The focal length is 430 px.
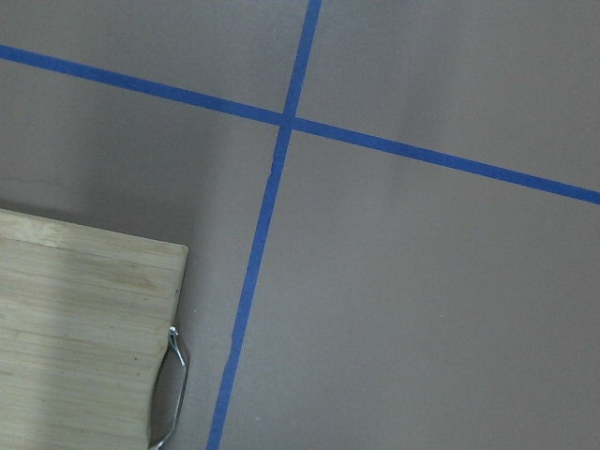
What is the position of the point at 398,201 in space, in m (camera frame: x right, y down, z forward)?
(0.082, -0.019, 0.364)

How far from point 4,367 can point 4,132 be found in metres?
0.180

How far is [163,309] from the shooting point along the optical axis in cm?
33.4

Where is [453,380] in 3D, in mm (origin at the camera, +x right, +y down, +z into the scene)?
(132, 136, 375)

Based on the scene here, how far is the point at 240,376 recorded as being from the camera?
359mm

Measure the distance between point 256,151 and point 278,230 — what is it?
67mm

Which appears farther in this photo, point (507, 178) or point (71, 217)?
point (507, 178)

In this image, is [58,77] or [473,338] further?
[473,338]

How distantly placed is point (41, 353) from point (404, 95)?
351 millimetres

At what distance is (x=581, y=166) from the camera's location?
0.376 m

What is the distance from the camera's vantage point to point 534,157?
372 mm

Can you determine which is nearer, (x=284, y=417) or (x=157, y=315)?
(x=157, y=315)

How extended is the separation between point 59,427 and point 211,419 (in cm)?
11.5

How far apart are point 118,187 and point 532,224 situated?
348 millimetres

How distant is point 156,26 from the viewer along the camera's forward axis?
341 millimetres

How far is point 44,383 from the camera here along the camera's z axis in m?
0.330

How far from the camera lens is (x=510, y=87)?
14.47 inches

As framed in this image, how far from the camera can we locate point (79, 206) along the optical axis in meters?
0.342

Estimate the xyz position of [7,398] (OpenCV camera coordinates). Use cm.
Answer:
(-22.3, 13.4, 32.8)

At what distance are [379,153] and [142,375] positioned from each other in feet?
0.847

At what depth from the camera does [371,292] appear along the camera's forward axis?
1.200ft
